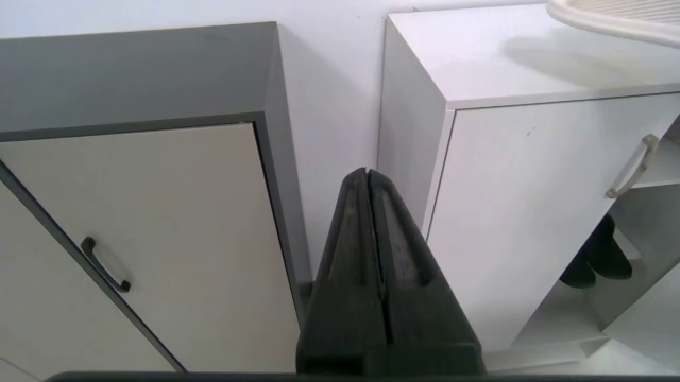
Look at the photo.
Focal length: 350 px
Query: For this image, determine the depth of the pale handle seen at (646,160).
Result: 0.405 meters
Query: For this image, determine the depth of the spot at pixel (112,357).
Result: 0.661 meters
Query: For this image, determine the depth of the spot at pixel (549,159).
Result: 0.393 meters
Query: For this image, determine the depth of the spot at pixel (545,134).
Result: 0.365 meters
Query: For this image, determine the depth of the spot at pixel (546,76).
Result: 0.356 meters
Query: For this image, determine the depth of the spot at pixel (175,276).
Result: 0.489 meters
